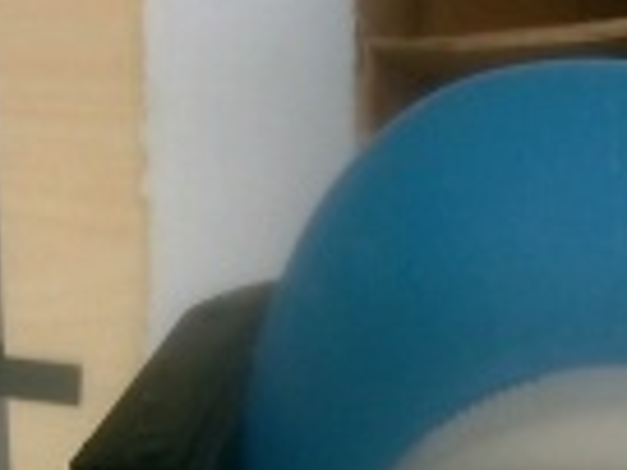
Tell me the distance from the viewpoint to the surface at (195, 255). about 19.5 in
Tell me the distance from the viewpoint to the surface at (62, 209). about 20.7 in
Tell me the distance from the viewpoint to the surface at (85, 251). about 20.6 in
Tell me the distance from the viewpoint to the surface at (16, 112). about 20.8 in
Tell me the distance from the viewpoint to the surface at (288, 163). about 19.0 in
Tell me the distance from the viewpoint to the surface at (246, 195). about 19.2 in
